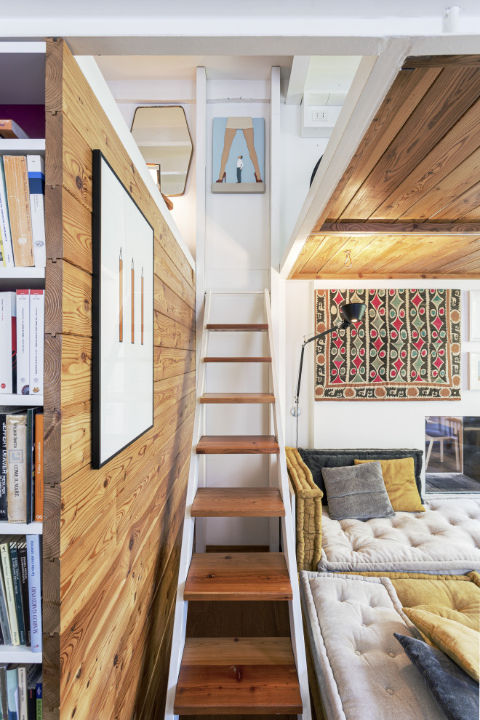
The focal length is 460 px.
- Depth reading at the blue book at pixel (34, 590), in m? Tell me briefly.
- 1.07 m from the camera.
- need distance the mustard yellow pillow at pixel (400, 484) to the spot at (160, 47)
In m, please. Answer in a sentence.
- The distance is about 2.61 m.
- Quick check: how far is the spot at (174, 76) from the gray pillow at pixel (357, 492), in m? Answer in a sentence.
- It's about 2.72 m.
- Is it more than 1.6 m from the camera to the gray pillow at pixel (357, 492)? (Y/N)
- Y
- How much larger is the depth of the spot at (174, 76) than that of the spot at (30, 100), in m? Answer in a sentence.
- I'd say 1.56 m.
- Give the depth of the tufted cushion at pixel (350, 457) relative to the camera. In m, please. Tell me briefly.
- About 2.92 m.
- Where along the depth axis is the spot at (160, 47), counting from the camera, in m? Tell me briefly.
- Somewhere near 1.07 m.
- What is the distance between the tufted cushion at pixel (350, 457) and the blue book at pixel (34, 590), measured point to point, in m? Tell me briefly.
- Close to 2.20 m.
